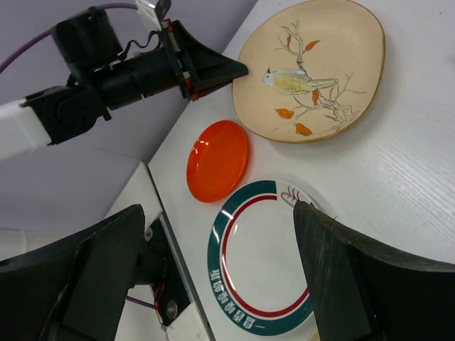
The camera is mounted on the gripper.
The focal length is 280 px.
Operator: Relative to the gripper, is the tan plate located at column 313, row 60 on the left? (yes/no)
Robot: no
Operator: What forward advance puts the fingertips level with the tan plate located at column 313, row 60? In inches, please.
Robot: 10.9
